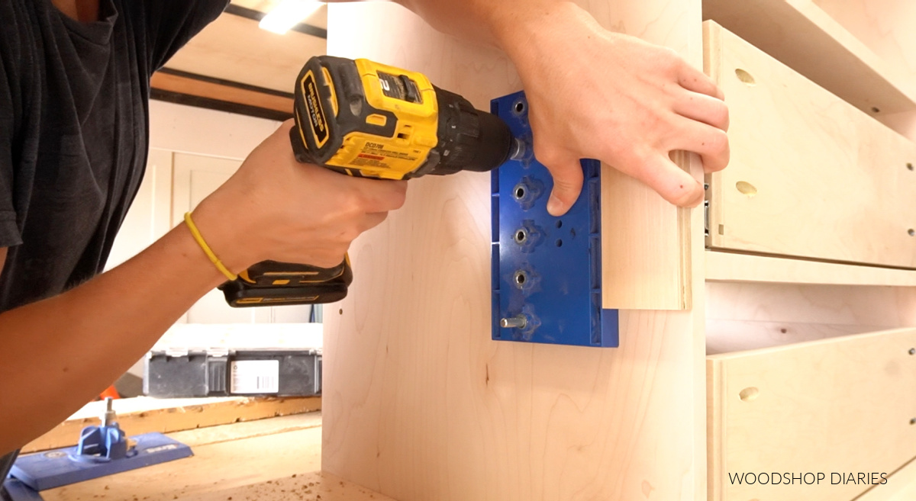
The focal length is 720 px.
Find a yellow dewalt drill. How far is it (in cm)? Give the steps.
Location: (371, 146)
Edges: (228, 303), (434, 86)
Span in pixels = sqrt((434 - 228)^2 + (303 - 86)^2) = 299 px
Physical span ≈ 19.6 cm
Depth = focal length * physical span / span in pixels = 720 * 19.6 / 299 = 47.2 cm
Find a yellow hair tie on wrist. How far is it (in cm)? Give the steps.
Location: (207, 248)
Edges: (184, 213), (230, 279)
Span in pixels = sqrt((230 - 184)^2 + (279 - 213)^2) = 80 px
Physical span ≈ 5.6 cm
Depth = focal length * physical span / span in pixels = 720 * 5.6 / 80 = 50.4 cm
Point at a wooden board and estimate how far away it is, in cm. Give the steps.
Location: (170, 416)
Edges: (22, 449), (319, 399)
Span in pixels = sqrt((319 - 22)^2 + (449 - 399)^2) = 301 px
Physical span ≈ 42.5 cm
Depth = focal length * physical span / span in pixels = 720 * 42.5 / 301 = 101.7 cm
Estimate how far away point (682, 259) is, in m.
0.470
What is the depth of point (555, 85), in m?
0.479
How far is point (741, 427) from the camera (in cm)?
50.0
